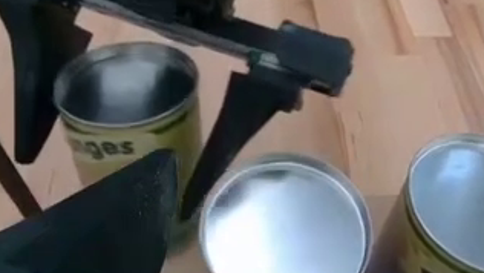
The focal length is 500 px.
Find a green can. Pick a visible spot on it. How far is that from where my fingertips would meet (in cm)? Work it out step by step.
Where the fingertips would meet: at (347, 166), depth ≈ 10.9 cm
Green can: at (126, 134), depth ≈ 21.9 cm
Forward = object depth - fingertip depth = 21.9 - 10.9 = 11.0 cm
Right of the fingertips ≈ -8.7 cm
Down from the fingertips ≈ 0.5 cm
Distance = √(forward² + right² + down²) = √(11.0² + (-8.7)² + 0.5²) = 14.0 cm
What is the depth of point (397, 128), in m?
0.412
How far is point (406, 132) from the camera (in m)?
0.411
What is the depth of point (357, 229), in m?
0.200
